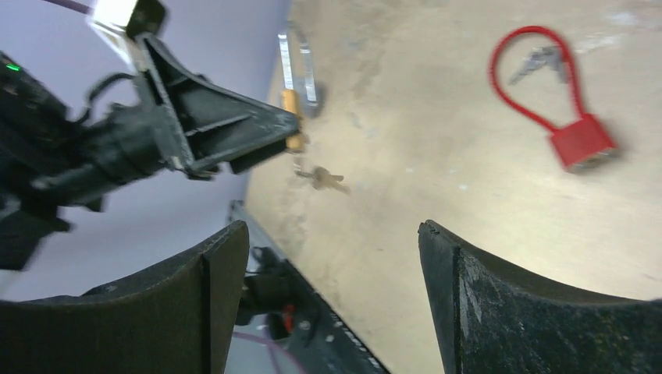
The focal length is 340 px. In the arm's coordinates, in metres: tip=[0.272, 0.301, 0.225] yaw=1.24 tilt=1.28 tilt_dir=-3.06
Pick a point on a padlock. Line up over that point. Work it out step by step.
Padlock: pixel (582, 143)
Going straight down, the gripper lands at: (544, 237)
Gap right in the picture ≈ 0.041 m
Gap up in the picture ≈ 0.065 m
Picture right, in the arm's axes = (cos(yaw), sin(yaw)) = (cos(1.24), sin(1.24)) = (0.325, 0.946)
Picture up, in the arm's axes = (-sin(yaw), cos(yaw)) = (-0.946, 0.325)
Move = gap right * picture right + gap up * picture up = 0.041 * (0.325, 0.946) + 0.065 * (-0.946, 0.325) = (-0.048, 0.060) m
Goal = tip + move = (0.272, 0.301) + (-0.048, 0.060) = (0.224, 0.361) m
Length of the move = sqrt((-0.048)^2 + 0.060^2) = 0.077 m
Lined up before moving (within 0.02 m)? 0.077 >= 0.02, so no
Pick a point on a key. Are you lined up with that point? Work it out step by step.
Key: pixel (325, 181)
Going straight down, the gripper lands at: (544, 237)
Gap right in the picture ≈ -0.294 m
Gap up in the picture ≈ 0.095 m
Picture right, in the arm's axes = (cos(yaw), sin(yaw)) = (cos(1.24), sin(1.24)) = (0.325, 0.946)
Picture up, in the arm's axes = (-sin(yaw), cos(yaw)) = (-0.946, 0.325)
Move = gap right * picture right + gap up * picture up = -0.294 * (0.325, 0.946) + 0.095 * (-0.946, 0.325) = (-0.185, -0.247) m
Goal = tip + move = (0.272, 0.301) + (-0.185, -0.247) = (0.087, 0.054) m
Length of the move = sqrt((-0.185)^2 + (-0.247)^2) = 0.309 m
Lined up (within 0.02 m)? 0.309 >= 0.02, so no
